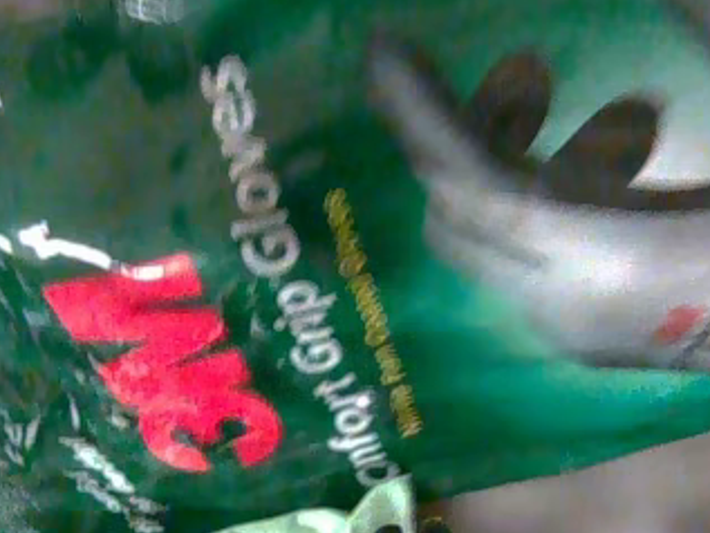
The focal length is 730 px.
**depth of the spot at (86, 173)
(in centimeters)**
13.7 cm

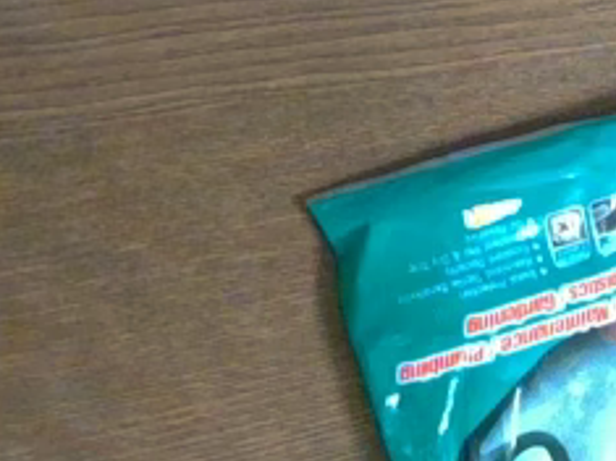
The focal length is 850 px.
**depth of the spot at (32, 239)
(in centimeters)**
30.8 cm

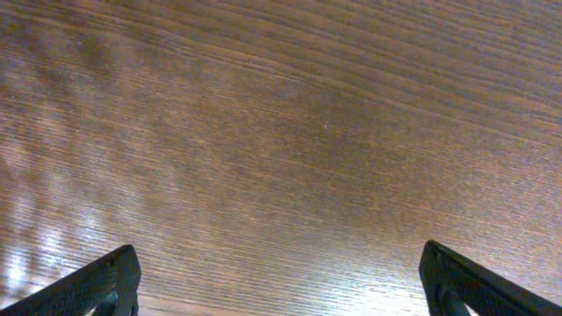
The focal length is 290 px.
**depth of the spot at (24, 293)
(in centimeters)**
16.7 cm

